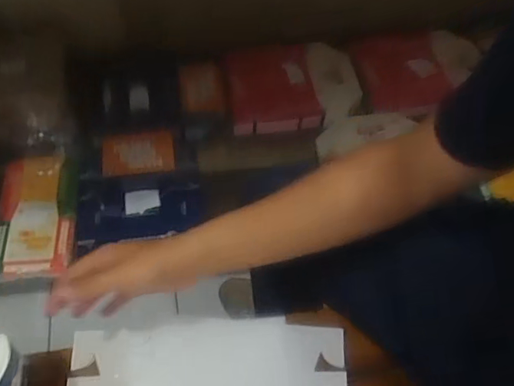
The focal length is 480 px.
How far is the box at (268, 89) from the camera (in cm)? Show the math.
Endpoints: (229, 99), (314, 88)
Real size: about 23.4 cm
Size in pixels = sqrt((314 - 229)^2 + (99 - 88)^2) = 86 px
Depth = focal length * real size / size in pixels = 480 * 23.4 / 86 = 130.6 cm
